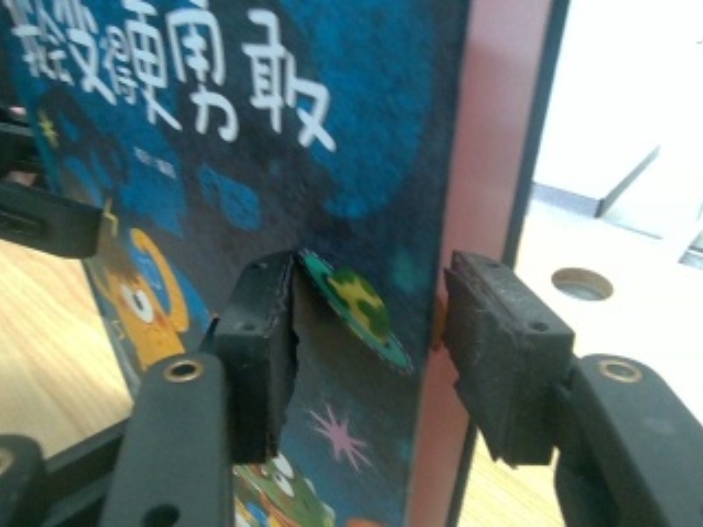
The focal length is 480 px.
Question: Tell me the distance from the viewpoint to the point at (42, 444).
Options: 119.6 inches | 25.1 inches | 54.8 inches | 11.5 inches
Answer: 11.5 inches

Question: Tell me the distance from the viewpoint to the point at (238, 260).
Options: 2.6 inches | 5.5 inches
Answer: 5.5 inches

Question: Tell me the distance from the viewpoint to the point at (638, 319).
Options: 29.4 inches | 15.1 inches
Answer: 15.1 inches

Question: Tell me the distance from the viewpoint to the point at (14, 367).
Options: 7.3 inches | 13.6 inches
Answer: 13.6 inches

Question: Tell me the distance from the viewpoint to the point at (528, 429).
Options: 3.0 inches | 1.8 inches
Answer: 3.0 inches

Question: Tell me the distance from the viewpoint to the point at (196, 306).
Options: 10.8 inches | 6.9 inches | 4.4 inches
Answer: 6.9 inches

Question: What's the z-distance of the point at (405, 438) from the camera?
Options: 1.5 inches | 2.5 inches | 0.9 inches | 4.1 inches
Answer: 4.1 inches

